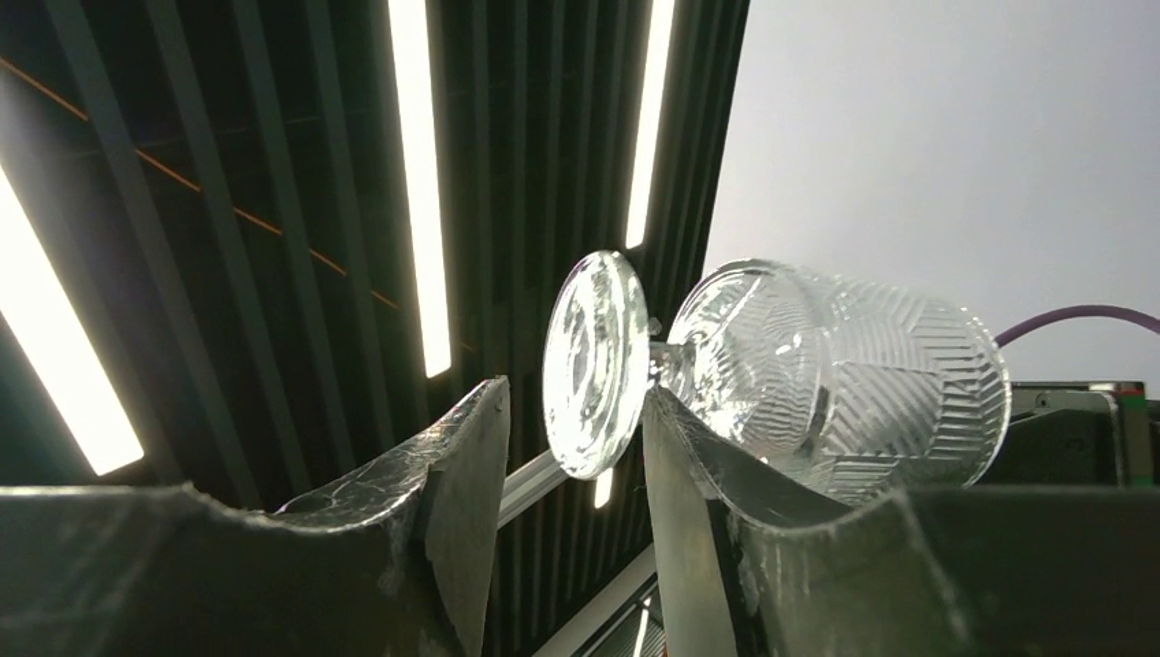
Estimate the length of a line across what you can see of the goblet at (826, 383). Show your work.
Real span ≈ 11.7 cm
Edge pixels: (545, 357), (1010, 401)
Span in pixels = √((1010 - 545)² + (401 - 357)²) = 467 px
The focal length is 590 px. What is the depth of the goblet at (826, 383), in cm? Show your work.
Distance = focal length × real span / span in pixels = 590 × 11.7 / 467 = 14.8 cm
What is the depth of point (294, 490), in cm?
195.2
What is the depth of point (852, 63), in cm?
56.1
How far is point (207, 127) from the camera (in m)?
1.254
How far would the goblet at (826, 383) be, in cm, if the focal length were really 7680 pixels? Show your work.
Distance = focal length × real span / span in pixels = 7680 × 11.7 / 467 = 192.4 cm
